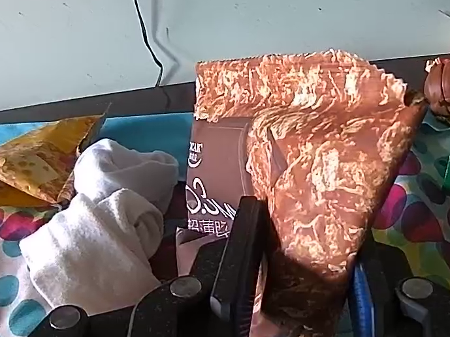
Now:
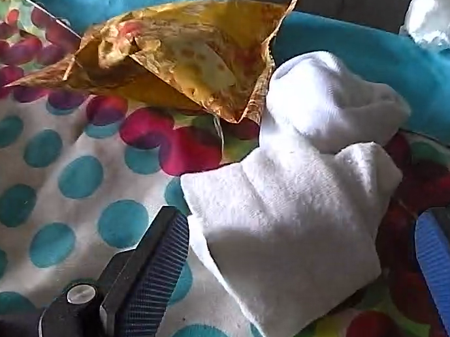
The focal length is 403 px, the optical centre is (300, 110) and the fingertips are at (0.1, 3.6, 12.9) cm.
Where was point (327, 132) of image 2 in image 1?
[103, 191]
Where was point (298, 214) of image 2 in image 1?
[76, 243]
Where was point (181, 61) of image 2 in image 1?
[18, 169]
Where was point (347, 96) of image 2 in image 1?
[114, 164]
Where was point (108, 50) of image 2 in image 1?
out of view
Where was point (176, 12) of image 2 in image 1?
[22, 138]
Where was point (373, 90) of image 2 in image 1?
[142, 155]
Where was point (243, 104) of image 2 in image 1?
[60, 189]
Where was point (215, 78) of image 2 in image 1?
[41, 176]
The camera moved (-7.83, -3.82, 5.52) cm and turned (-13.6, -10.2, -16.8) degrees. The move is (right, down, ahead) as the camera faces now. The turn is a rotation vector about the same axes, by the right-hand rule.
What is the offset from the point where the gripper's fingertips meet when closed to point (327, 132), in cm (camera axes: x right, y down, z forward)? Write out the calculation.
Same point in image 1: (103, 191)
Lens distortion: too large to triangulate
Depth by eye ≈ 14.9 cm
Right of the camera = (x - centre x) · depth / focal length = (327 - 300) · 14.9 / 403 = 1.0 cm
Down from the camera = (y - centre y) · depth / focal length = (132 - 110) · 14.9 / 403 = 0.8 cm
From the fingertips = (right, down, depth) - fingertips = (1.0, 0.8, 14.9) - (0.1, 3.6, 12.9) = (0.9, -2.8, 2.0) cm
Is that point where the fingertips would close? no
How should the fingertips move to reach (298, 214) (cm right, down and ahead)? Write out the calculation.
Same point in image 1: (76, 243)
Lens distortion: too large to triangulate
Depth by eye ≈ 12.1 cm
Right of the camera = (x - centre x) · depth / focal length = (298 - 300) · 12.1 / 403 = -0.1 cm
Down from the camera = (y - centre y) · depth / focal length = (214 - 110) · 12.1 / 403 = 3.1 cm
From the fingertips = (right, down, depth) - fingertips = (-0.1, 3.1, 12.1) - (0.1, 3.6, 12.9) = (-0.2, -0.5, -0.8) cm
Is that point where the fingertips would close? yes
